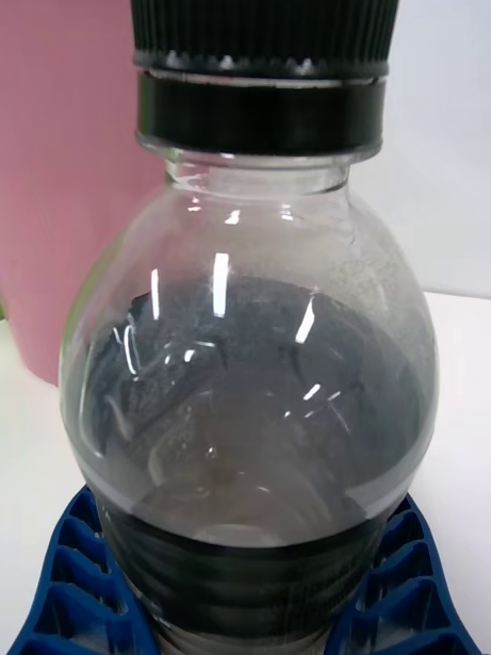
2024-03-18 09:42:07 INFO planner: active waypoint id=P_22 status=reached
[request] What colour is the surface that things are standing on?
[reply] White
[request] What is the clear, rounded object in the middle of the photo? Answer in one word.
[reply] Bottle
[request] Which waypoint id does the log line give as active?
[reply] P_22
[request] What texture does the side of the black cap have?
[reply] It has fine vertical ridges running around its side.
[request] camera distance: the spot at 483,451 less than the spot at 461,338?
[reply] Yes
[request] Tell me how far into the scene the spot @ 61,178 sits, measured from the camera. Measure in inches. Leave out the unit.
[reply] 8.1
